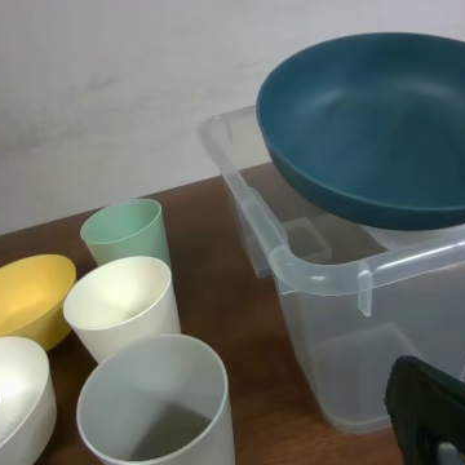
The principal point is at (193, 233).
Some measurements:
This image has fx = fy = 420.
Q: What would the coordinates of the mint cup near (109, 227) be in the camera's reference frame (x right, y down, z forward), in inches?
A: (-3.1, -0.2, 15.6)
